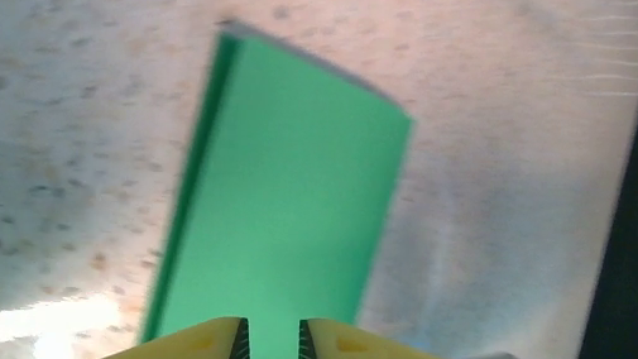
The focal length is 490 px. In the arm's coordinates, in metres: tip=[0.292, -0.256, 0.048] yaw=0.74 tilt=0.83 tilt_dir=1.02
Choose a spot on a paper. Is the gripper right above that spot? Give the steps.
Paper: at (287, 212)
Going straight down, the gripper lands at: (154, 268)
Error right in the image ≈ 0.047 m
Error up in the image ≈ 0.002 m
Image right, in the arm's axes = (cos(yaw), sin(yaw)) = (cos(0.74), sin(0.74)) = (0.738, 0.674)
Image up, in the arm's axes = (-sin(yaw), cos(yaw)) = (-0.674, 0.738)
Move = error right * image right + error up * image up = 0.047 * (0.738, 0.674) + 0.002 * (-0.674, 0.738) = (0.033, 0.033) m
Goal = tip + move = (0.292, -0.256) + (0.033, 0.033) = (0.325, -0.223) m
Distance to move = sqrt(0.033^2 + 0.033^2) = 0.047 m
Lined up (within 0.02 m)? 0.047 >= 0.02, so no
